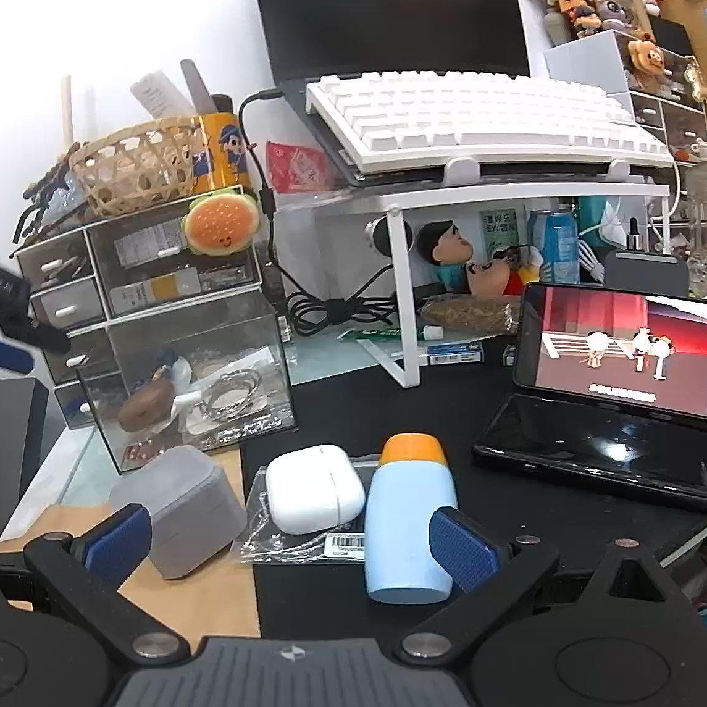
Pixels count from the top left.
Is the x-value of the light blue bottle at x=407, y=521 larger than that of the brown round pouch in the image? Yes.
Copying the photo's arrangement of the folding phone and the light blue bottle at x=407, y=521 onto a shelf, which side would the folding phone occupy, left or right? Right.
Would the folding phone have to shift right in the image to move horizontally toward the brown round pouch? No.
